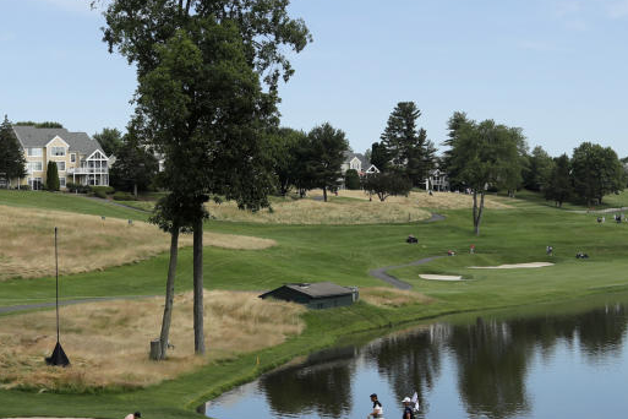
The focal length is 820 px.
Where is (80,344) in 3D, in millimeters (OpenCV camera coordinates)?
(-15855, 9136, 54847)

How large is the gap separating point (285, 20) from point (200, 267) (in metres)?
17.1

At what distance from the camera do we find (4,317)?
58.2 metres

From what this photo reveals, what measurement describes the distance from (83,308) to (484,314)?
3706cm

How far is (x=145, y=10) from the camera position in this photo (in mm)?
48861

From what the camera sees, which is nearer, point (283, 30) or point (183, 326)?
point (283, 30)

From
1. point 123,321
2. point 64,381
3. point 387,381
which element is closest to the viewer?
point 64,381

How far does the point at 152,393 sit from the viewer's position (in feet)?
150

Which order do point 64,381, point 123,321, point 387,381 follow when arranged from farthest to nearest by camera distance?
point 123,321 → point 387,381 → point 64,381

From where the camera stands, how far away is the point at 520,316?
7760cm

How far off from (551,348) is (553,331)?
22.6ft

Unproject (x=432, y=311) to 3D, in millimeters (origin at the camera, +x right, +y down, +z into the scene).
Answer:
(10998, 9476, 78845)

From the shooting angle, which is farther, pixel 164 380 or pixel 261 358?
pixel 261 358

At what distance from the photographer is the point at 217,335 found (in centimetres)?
6280

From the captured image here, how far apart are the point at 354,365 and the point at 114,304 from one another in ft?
68.3

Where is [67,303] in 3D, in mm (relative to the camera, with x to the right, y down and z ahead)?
(-19956, 7577, 65313)

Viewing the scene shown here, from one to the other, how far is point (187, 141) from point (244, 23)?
8.57 m

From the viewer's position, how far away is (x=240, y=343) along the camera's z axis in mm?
61139

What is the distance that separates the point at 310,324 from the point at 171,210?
23.5 meters

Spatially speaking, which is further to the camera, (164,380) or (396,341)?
(396,341)

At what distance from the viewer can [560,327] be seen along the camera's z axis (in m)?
72.1

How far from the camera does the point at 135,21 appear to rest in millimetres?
48738

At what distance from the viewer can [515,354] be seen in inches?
2433
